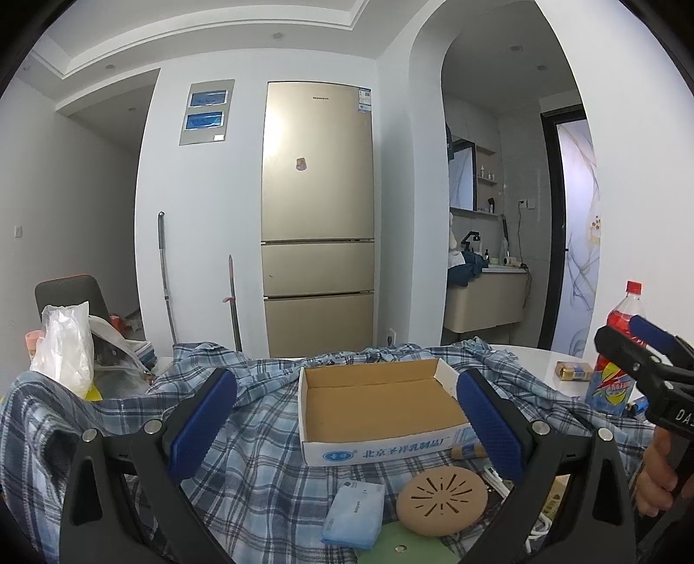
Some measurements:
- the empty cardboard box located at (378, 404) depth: 37.4 centimetres
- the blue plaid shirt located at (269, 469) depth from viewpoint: 23.4 centimetres
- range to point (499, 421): 6.9 centimetres
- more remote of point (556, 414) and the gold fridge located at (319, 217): the gold fridge located at (319, 217)
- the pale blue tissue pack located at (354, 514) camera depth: 16.2 centimetres
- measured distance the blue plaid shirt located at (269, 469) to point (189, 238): 160.0 centimetres
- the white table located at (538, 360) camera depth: 48.0 centimetres
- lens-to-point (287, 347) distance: 122.9 centimetres
